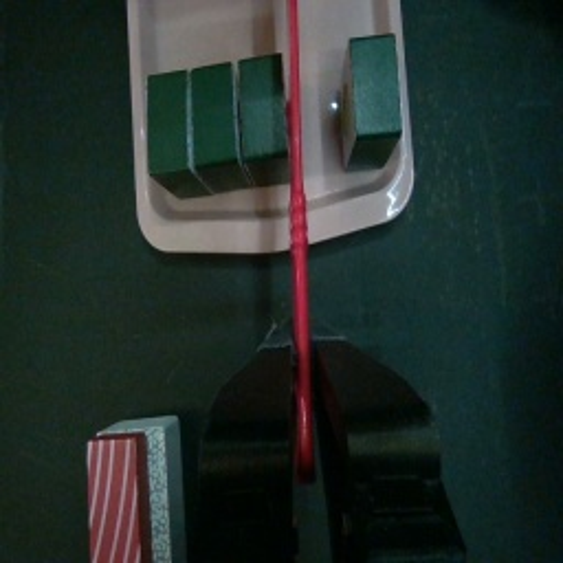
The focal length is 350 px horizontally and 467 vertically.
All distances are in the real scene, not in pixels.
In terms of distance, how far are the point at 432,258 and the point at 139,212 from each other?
0.546ft

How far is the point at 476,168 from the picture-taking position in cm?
19.4

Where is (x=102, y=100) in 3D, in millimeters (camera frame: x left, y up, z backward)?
(114, 85, -216)

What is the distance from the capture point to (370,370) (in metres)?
0.092

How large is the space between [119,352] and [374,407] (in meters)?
0.169

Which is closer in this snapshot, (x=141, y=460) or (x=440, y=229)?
(x=141, y=460)

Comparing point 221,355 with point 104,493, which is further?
point 221,355

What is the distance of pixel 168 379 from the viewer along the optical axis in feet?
0.647

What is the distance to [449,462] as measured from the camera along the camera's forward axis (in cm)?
18.2

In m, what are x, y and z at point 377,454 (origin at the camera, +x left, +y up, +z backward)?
(-0.019, -0.027, -0.071)

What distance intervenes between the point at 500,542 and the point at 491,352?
7.2cm

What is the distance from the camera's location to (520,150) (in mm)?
193

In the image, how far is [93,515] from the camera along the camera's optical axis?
6.33 inches

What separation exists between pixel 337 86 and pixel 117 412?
0.624 feet

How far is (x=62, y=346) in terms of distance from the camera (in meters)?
0.203

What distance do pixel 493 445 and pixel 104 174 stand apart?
0.823 feet

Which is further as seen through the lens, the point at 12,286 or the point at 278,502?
the point at 12,286

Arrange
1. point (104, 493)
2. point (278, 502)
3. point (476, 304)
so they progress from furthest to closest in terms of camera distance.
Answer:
point (476, 304), point (104, 493), point (278, 502)

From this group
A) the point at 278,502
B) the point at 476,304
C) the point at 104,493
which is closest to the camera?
the point at 278,502

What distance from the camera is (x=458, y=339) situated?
0.187 meters

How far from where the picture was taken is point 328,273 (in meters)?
0.195

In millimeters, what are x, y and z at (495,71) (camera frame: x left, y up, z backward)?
(-124, 91, -199)

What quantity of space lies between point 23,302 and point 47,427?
5.9 cm
